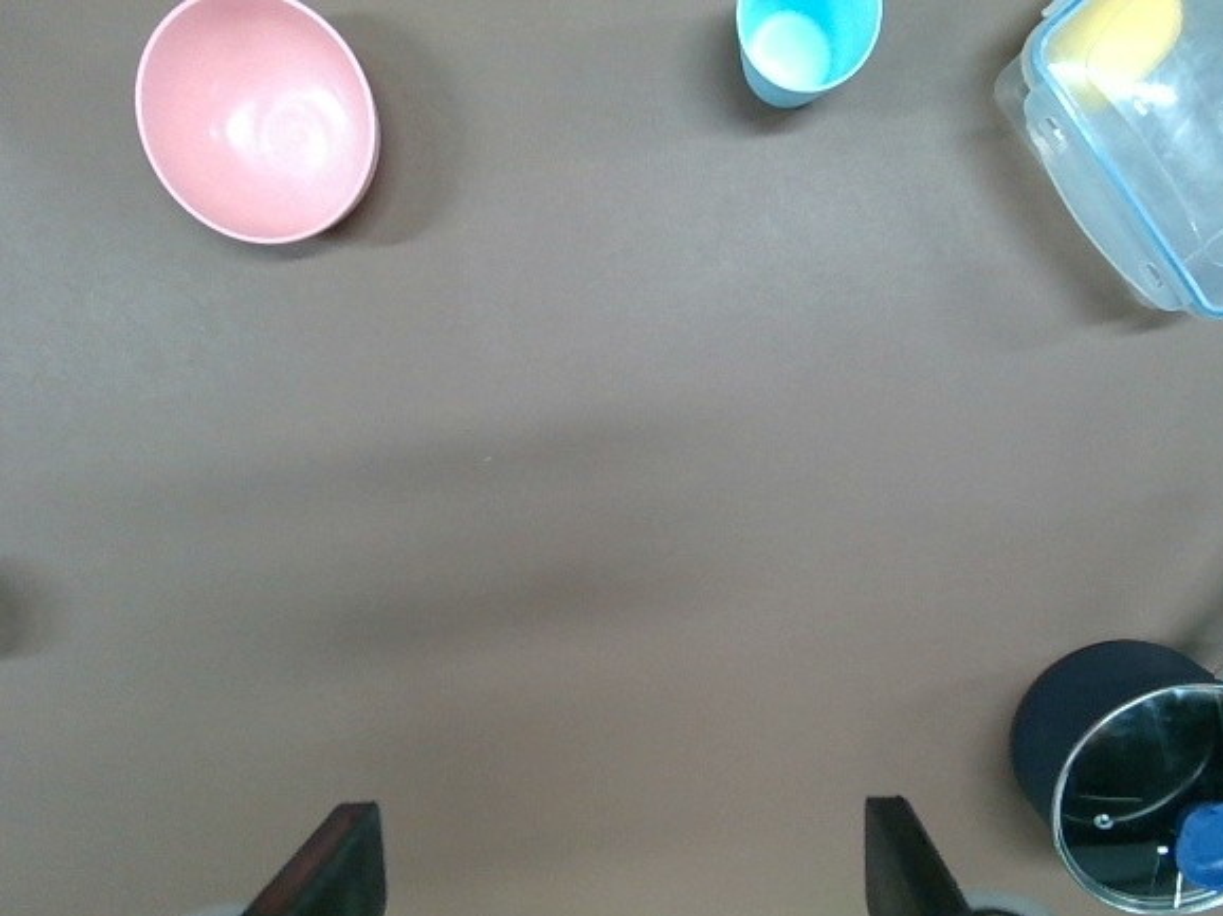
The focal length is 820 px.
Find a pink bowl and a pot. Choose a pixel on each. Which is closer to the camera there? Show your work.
Pink bowl: pixel (259, 119), depth: about 49.8 cm
Pot: pixel (1152, 775), depth: about 59.0 cm
Compare the depths: 49.8 < 59.0
Answer: pink bowl
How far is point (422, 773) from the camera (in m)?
0.620
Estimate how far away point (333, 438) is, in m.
0.559
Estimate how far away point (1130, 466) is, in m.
0.566
